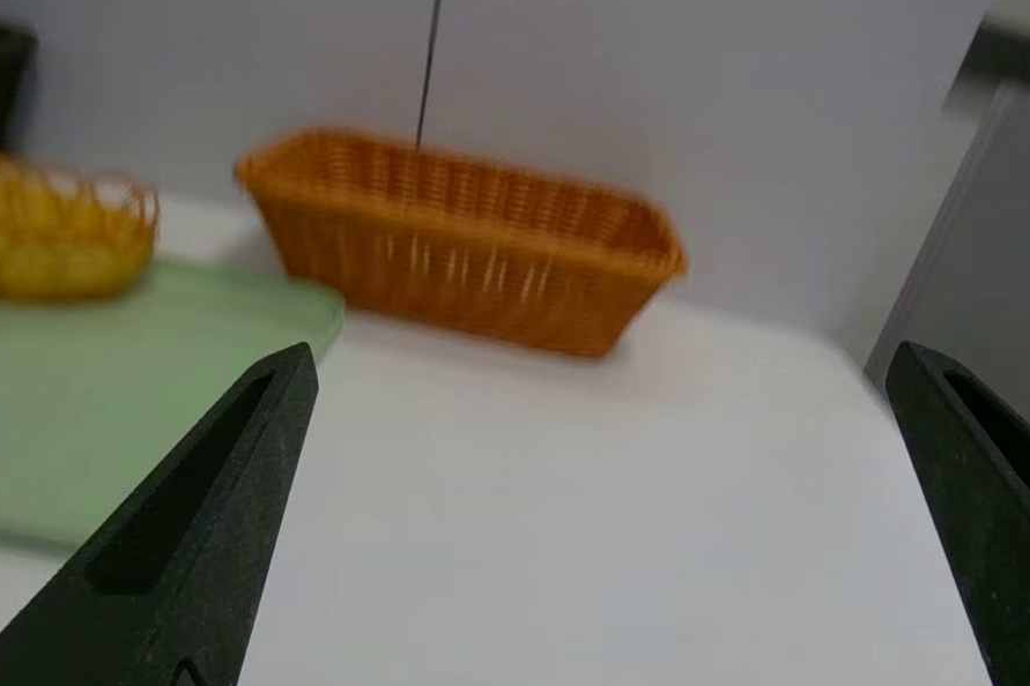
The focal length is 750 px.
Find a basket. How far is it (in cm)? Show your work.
Pixel: (468, 245)
Endpoints: (251, 194), (657, 287)
Size in pixels = √((657 - 251)² + (287 - 194)²) = 417 px
Actual size ≈ 24.9 cm
Distance = focal length · actual size / size in pixels = 750 · 24.9 / 417 = 44.8 cm
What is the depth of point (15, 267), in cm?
39.6
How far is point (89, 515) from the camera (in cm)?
29.3
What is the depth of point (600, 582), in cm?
32.6
